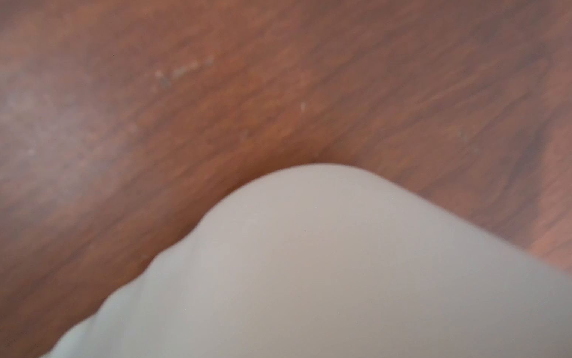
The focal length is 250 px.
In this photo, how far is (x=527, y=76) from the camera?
83mm

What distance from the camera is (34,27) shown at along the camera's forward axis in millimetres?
50

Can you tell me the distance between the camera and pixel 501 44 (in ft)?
0.250

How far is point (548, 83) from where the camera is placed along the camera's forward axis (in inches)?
3.42

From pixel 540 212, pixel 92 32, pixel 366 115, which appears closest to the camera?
pixel 92 32

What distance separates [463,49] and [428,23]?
1.5 cm

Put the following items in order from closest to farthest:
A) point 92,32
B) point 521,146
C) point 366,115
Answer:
point 92,32, point 366,115, point 521,146

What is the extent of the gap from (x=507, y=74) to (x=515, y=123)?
0.76 inches

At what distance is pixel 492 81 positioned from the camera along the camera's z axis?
0.264 ft

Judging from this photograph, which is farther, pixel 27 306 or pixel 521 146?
pixel 521 146

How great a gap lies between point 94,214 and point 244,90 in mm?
47

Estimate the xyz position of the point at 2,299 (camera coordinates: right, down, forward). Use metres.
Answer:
(-0.073, 0.029, 0.064)

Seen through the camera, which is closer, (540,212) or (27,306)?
(27,306)

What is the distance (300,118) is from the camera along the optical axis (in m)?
0.069

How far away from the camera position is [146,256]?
71 mm

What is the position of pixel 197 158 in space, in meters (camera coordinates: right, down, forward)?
(-0.022, -0.005, 0.065)

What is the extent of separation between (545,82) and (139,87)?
0.412 feet

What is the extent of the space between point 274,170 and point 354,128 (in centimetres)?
2.6

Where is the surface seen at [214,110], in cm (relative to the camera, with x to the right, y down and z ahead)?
(-1.7, -1.5, 6.2)

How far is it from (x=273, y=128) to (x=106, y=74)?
0.121 ft

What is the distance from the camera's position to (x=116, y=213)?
65 mm

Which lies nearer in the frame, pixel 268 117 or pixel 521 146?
pixel 268 117

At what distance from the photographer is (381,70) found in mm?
70
